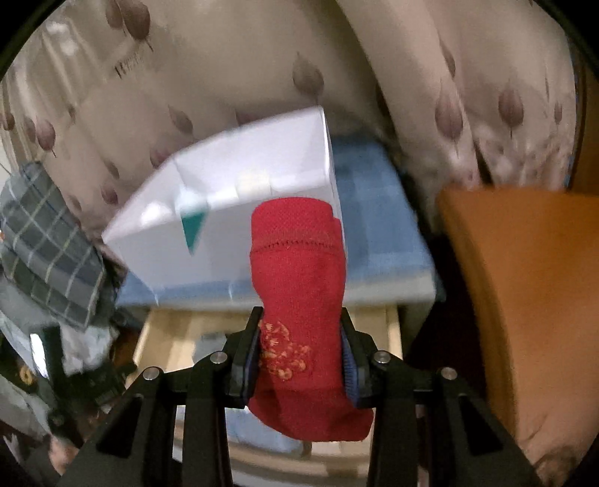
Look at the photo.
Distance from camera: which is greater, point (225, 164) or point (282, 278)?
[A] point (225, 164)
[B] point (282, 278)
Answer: [A] point (225, 164)
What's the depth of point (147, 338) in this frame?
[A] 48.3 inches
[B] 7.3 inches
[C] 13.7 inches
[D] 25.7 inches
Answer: [C] 13.7 inches
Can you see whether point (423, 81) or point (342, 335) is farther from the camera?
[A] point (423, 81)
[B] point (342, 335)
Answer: [A] point (423, 81)
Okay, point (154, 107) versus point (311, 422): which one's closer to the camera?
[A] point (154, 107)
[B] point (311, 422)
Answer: [B] point (311, 422)
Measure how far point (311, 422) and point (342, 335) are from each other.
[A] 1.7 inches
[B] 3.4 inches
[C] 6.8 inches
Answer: [A] 1.7 inches
